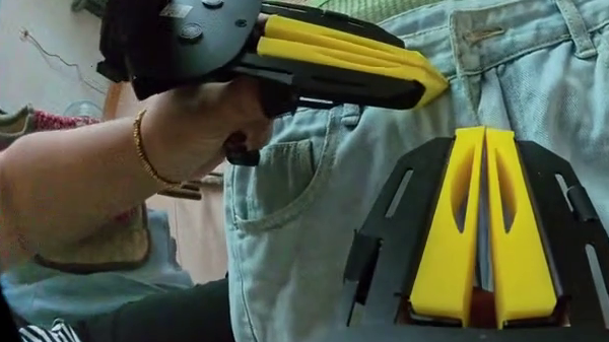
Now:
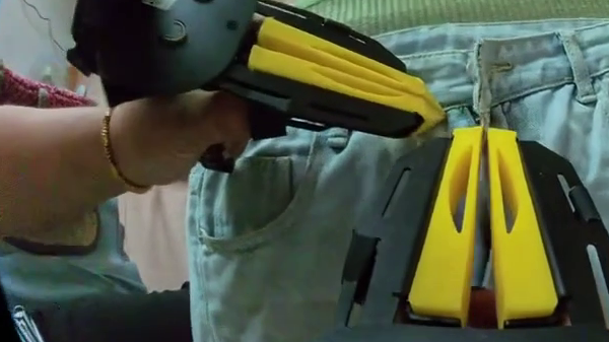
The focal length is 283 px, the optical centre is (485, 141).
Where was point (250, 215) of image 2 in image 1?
[277, 196]
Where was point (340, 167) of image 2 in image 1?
[354, 143]
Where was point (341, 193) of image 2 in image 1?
[356, 165]
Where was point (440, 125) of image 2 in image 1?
[443, 95]
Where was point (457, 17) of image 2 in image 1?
out of view
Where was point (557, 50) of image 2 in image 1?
[551, 9]
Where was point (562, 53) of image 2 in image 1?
[556, 11]
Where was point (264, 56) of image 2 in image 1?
[271, 44]
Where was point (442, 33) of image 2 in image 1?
[440, 10]
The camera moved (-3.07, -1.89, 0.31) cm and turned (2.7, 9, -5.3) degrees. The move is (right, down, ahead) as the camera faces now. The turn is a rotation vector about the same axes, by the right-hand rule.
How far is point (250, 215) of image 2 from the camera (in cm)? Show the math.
Same point in image 1: (277, 196)
Lens distortion: too large to triangulate
Estimated depth ≈ 16.7 cm
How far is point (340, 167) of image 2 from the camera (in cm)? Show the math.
Same point in image 1: (354, 143)
Lens distortion: too large to triangulate
Estimated depth ≈ 18.5 cm
